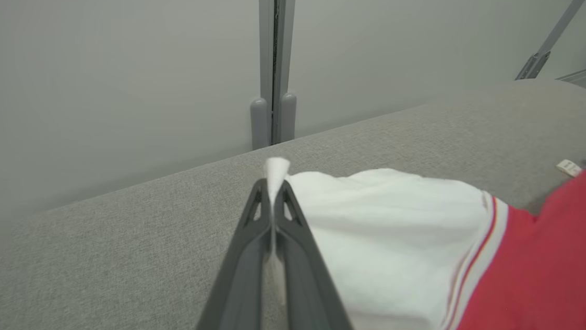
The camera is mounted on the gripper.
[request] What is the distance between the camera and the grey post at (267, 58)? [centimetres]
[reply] 51.3 cm
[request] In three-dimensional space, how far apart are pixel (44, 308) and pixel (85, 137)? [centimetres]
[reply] 38.8 cm
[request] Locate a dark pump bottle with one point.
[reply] Dark pump bottle not found
